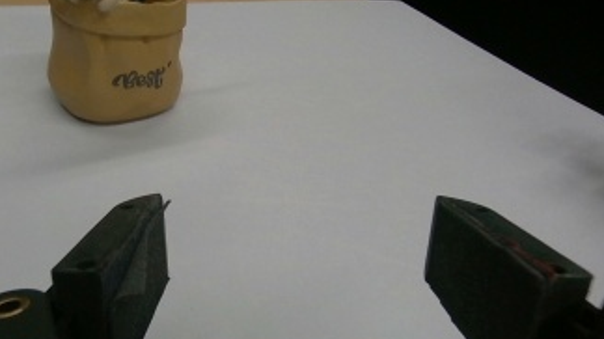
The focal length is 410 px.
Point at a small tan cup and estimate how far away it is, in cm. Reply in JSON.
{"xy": [116, 73], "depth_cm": 23.6}
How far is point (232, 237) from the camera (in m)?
0.215
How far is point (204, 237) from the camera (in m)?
0.210
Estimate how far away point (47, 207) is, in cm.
19.8
